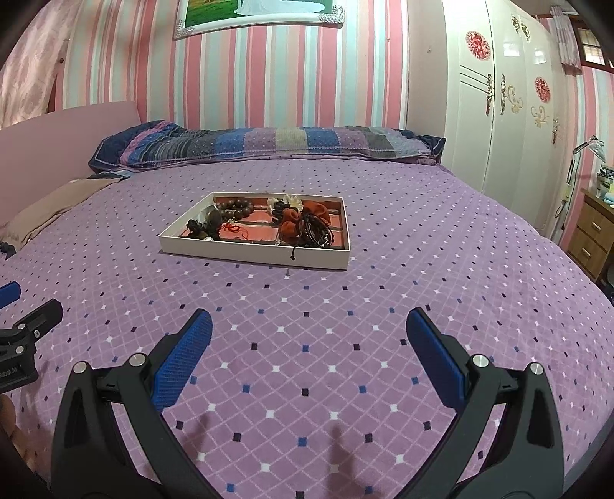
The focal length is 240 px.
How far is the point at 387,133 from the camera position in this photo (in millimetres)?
1386

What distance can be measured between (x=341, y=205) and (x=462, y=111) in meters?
1.228

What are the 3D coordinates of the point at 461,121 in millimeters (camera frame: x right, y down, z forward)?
(939, -750, 1068)

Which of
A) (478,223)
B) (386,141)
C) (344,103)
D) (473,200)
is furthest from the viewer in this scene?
(344,103)

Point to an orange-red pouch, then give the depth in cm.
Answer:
(316, 209), 45.1 cm

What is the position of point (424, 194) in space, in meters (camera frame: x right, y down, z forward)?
(0.384, -0.164, 0.692)

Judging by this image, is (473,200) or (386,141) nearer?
(473,200)

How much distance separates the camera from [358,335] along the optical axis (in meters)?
0.245

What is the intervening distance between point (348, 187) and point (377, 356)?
1.926 ft

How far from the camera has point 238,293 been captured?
30.1cm

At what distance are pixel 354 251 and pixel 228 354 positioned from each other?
10.56 inches

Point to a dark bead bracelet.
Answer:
[235, 208]

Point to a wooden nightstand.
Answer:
(591, 238)

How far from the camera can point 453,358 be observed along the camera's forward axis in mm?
65

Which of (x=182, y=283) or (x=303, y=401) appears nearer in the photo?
(x=303, y=401)

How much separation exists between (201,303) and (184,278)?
0.075m

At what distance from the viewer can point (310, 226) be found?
0.419 metres

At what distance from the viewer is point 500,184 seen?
4.056 feet

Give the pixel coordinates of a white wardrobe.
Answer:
[506,96]

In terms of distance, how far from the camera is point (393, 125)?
165.4 cm

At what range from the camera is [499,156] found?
113.9cm
